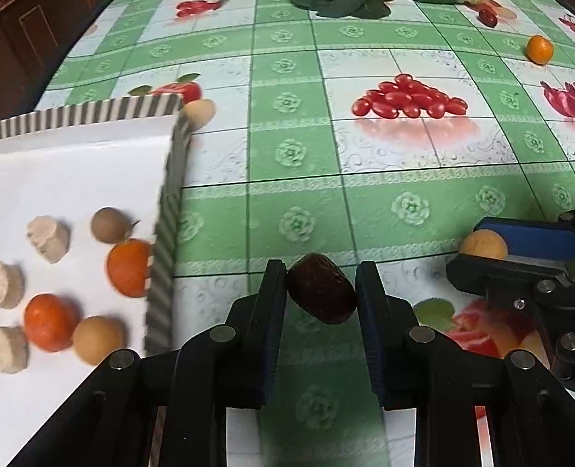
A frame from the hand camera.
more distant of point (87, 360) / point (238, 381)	Point (87, 360)
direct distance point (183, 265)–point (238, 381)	0.12m
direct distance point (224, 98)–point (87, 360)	0.21m
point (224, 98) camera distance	0.25m
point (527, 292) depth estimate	0.10m
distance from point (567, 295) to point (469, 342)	0.08m
